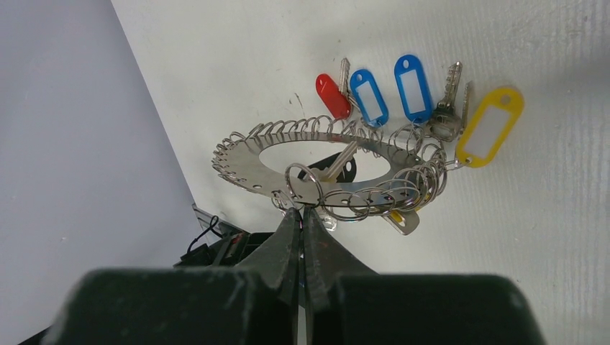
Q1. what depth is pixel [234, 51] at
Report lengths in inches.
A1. Maybe 15.2 inches.

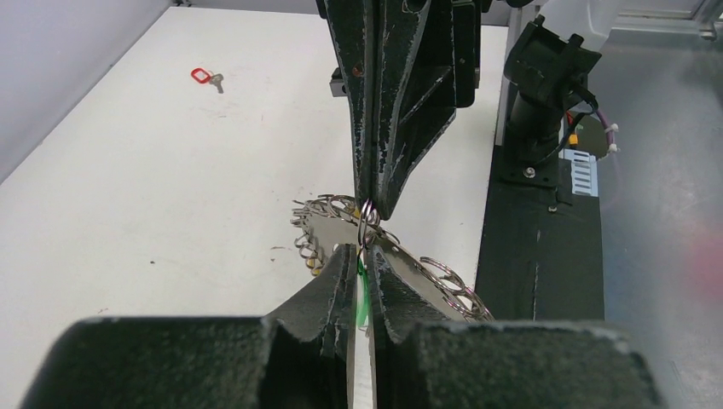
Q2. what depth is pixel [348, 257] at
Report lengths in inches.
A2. Maybe 5.0 inches.

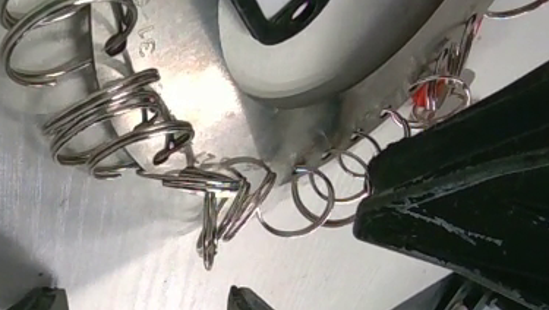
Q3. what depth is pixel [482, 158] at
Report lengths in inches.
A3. Maybe 6.2 inches.

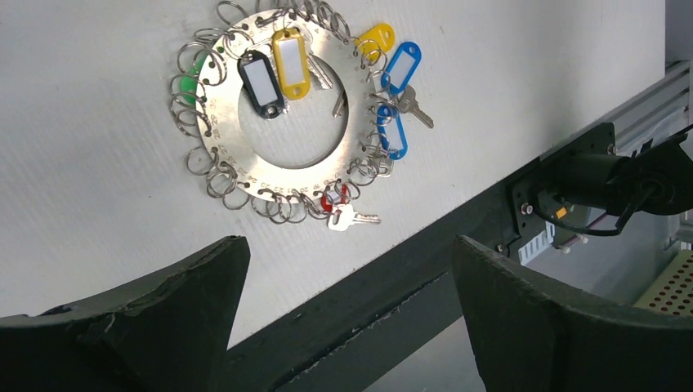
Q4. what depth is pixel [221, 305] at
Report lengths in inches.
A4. Maybe 4.8 inches.

